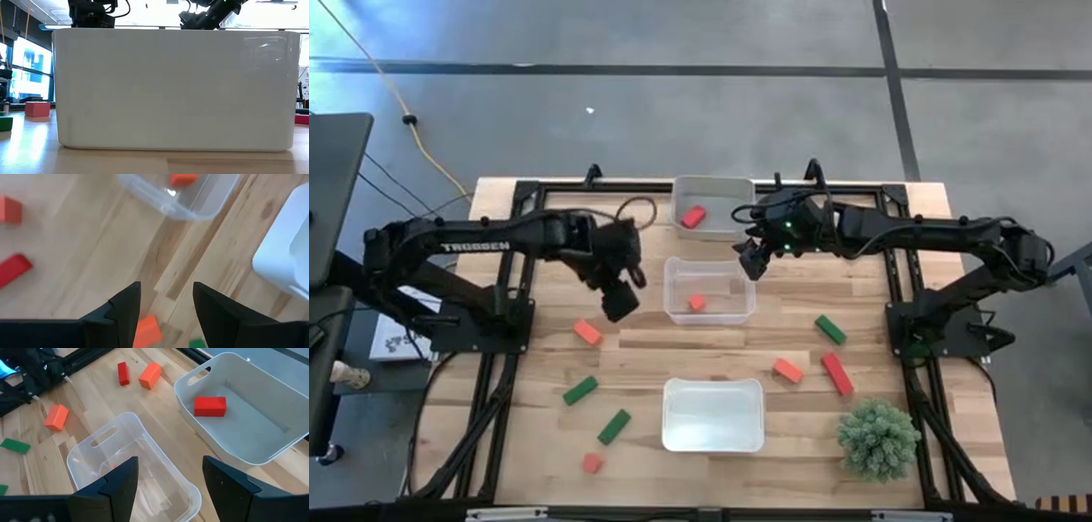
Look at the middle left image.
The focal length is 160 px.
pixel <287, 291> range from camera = 11.0 in.
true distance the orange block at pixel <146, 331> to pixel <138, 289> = 6.8 in.
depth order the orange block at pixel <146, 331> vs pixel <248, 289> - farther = Pixel <248, 289>.
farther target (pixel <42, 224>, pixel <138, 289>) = Pixel <42, 224>.
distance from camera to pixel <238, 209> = 10.5 in.
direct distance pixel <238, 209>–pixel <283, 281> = 5.4 in.
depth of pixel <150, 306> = 10.3 in.
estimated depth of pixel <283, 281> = 9.5 in.
